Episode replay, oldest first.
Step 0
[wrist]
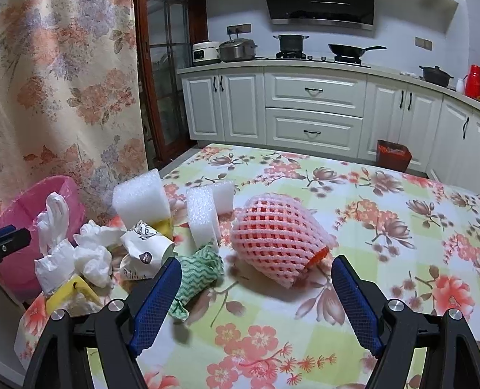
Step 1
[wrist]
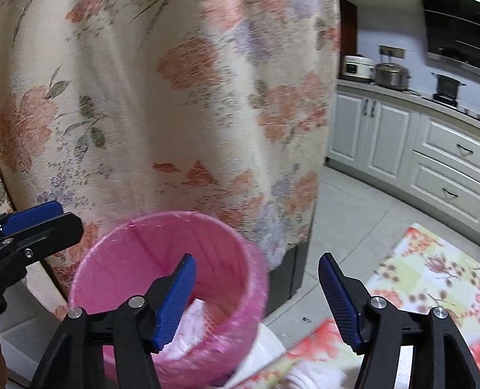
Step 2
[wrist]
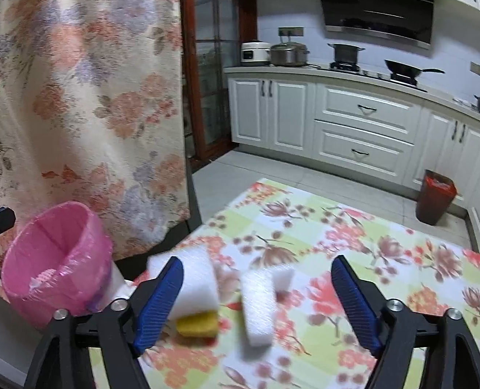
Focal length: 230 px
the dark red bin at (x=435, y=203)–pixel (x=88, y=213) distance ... 1.61 m
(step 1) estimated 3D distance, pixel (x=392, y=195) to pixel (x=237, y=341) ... 1.73 m
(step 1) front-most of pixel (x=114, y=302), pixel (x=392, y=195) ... pixel (x=114, y=302)
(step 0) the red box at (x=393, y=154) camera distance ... 1.18 m
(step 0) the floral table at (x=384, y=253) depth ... 0.24 m
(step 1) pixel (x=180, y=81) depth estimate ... 0.25 m
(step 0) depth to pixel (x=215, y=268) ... 0.24 m
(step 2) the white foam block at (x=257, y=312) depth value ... 0.20 m
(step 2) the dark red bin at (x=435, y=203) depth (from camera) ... 1.01 m
